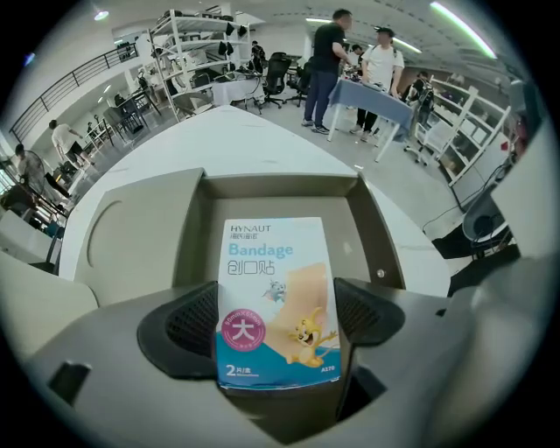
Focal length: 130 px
What depth does the camera see the spot at (288, 113) at? Answer: 204.0 cm
How far apart, point to point, are the spot at (172, 120) and the spot at (270, 210)? Answer: 333.4 cm
How far away does the spot at (179, 209) sit from the point where this was shot? Answer: 9.5 cm
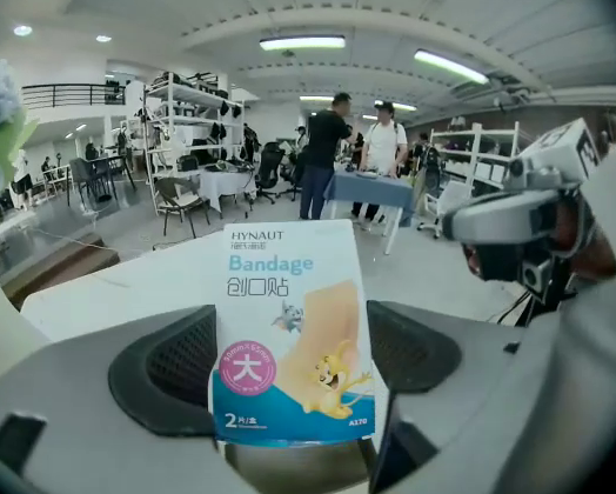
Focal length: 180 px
What depth does the camera see the spot at (319, 140) at? Answer: 166.3 cm
How far apart, point to point, are the spot at (241, 208) and the spot at (193, 164)? Answer: 108.9 cm
How far away does the spot at (241, 208) sit from the point where this was shot? Answer: 275.6 cm
